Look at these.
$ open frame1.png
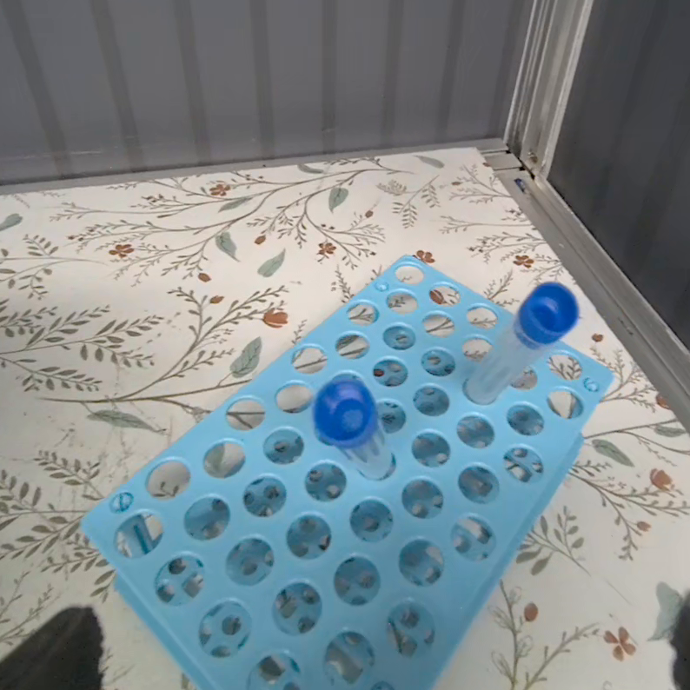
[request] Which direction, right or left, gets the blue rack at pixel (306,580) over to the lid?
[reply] right
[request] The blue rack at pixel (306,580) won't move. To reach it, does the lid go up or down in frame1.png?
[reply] down
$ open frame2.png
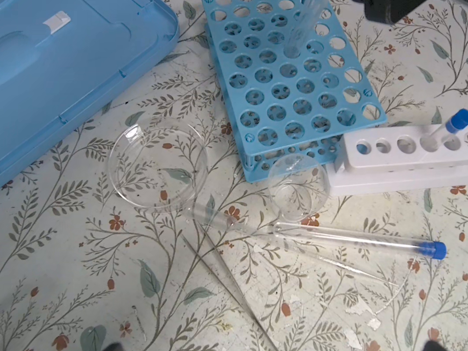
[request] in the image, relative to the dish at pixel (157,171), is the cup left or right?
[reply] right
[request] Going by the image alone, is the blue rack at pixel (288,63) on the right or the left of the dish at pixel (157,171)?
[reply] right
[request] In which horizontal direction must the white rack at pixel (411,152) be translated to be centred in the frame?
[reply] left
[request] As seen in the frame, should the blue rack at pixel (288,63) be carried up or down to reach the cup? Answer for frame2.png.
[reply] down
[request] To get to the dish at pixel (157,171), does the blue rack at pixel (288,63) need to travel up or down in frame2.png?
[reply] down
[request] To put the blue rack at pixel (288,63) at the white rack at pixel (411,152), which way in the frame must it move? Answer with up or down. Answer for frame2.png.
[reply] down
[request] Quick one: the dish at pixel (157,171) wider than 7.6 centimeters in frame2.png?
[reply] yes
